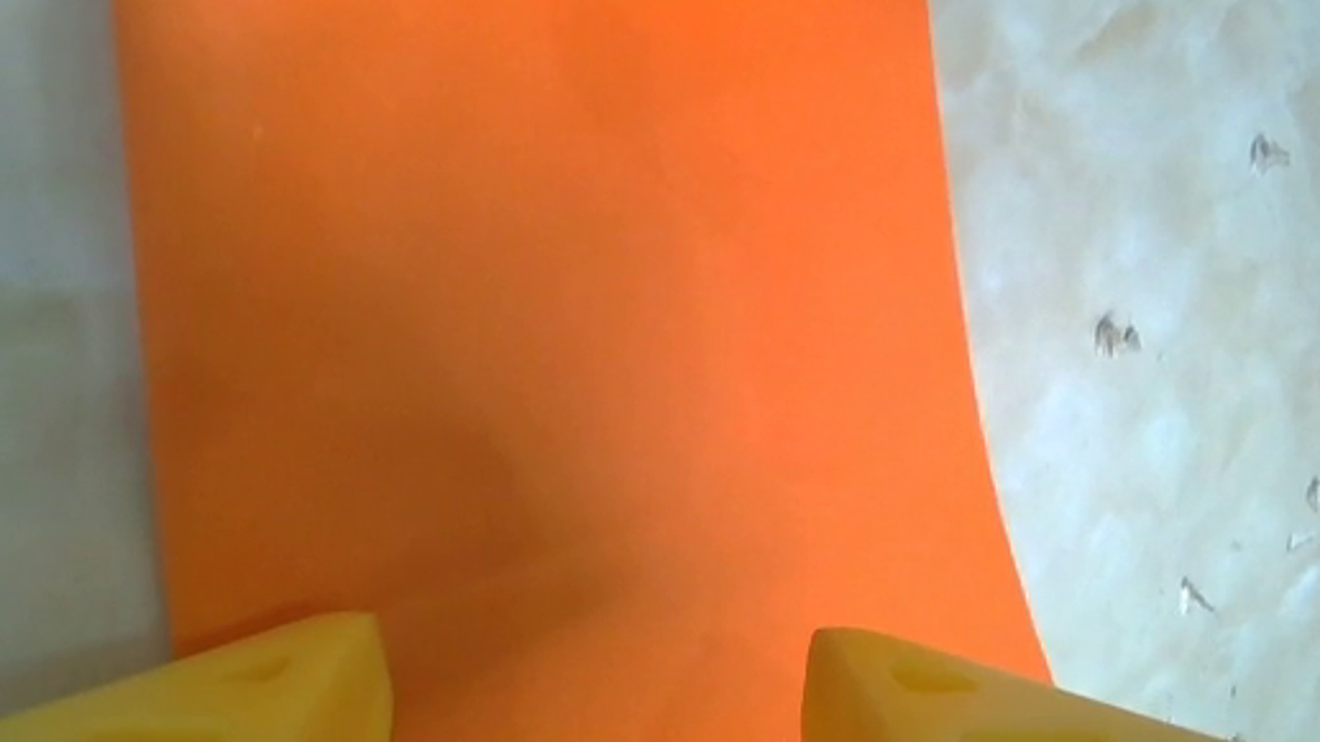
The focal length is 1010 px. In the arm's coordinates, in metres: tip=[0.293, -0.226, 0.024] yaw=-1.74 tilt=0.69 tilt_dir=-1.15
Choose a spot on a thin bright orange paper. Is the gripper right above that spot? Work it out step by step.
Thin bright orange paper: pixel (546, 244)
Spot straight below the gripper: (526, 628)
Offset right in the picture ≈ 0.002 m
Offset up in the picture ≈ 0.039 m
Picture right, in the arm's axes = (cos(yaw), sin(yaw)) = (cos(-1.74), sin(-1.74)) = (-0.168, -0.986)
Picture up, in the arm's axes = (-sin(yaw), cos(yaw)) = (0.986, -0.168)
Move = offset right * picture right + offset up * picture up = 0.002 * (-0.168, -0.986) + 0.039 * (0.986, -0.168) = (0.038, -0.009) m
New position = tip + move = (0.293, -0.226) + (0.038, -0.009) = (0.331, -0.235) m
Distance to move = sqrt(0.038^2 + (-0.009)^2) = 0.039 m
Lined up (within 0.02 m)? 0.039 >= 0.02, so no
